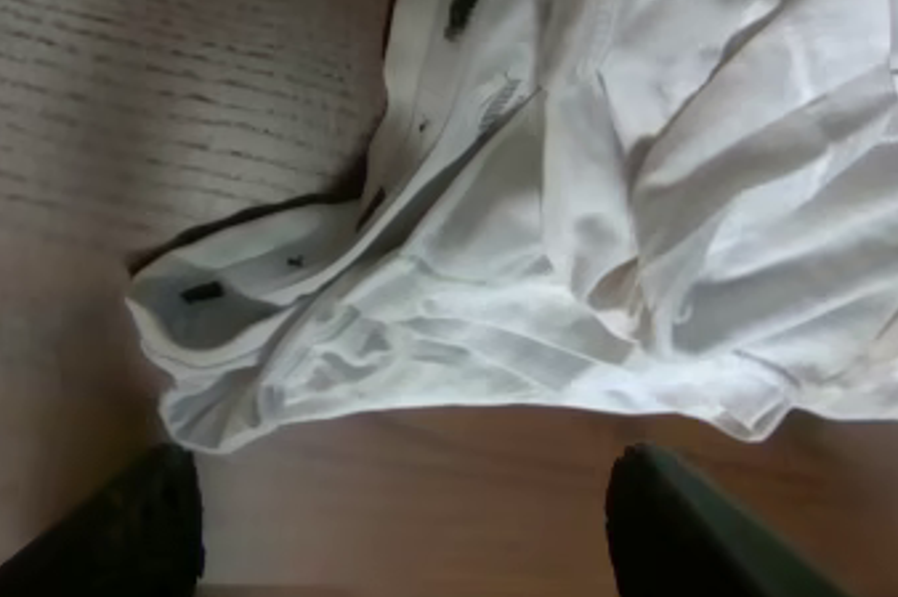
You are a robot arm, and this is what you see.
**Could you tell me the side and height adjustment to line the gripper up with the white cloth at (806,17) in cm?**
right by 9.4 centimetres and up by 1.8 centimetres

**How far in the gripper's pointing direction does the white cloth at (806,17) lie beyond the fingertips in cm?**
12.8 centimetres

